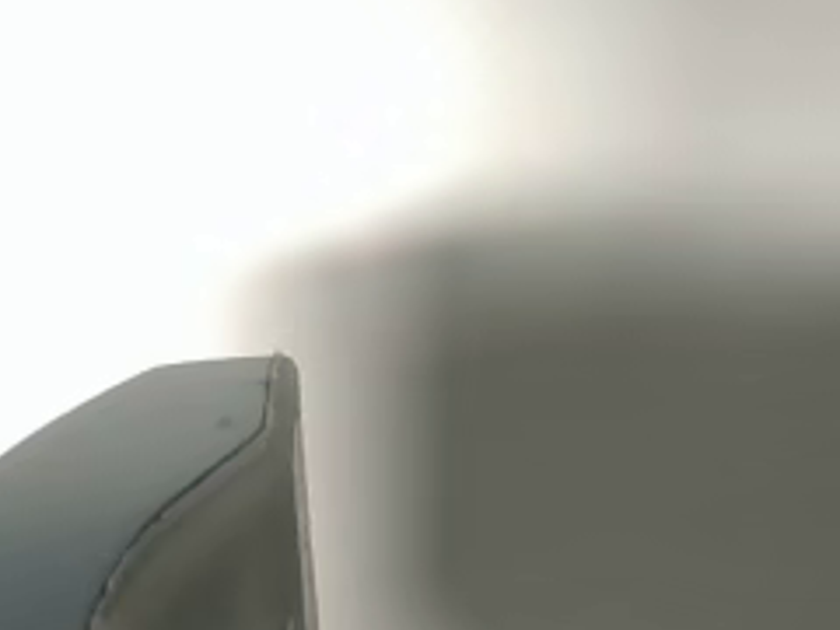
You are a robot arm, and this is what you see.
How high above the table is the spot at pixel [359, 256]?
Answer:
approx. 0.000 m
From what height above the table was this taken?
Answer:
approx. 0.176 m
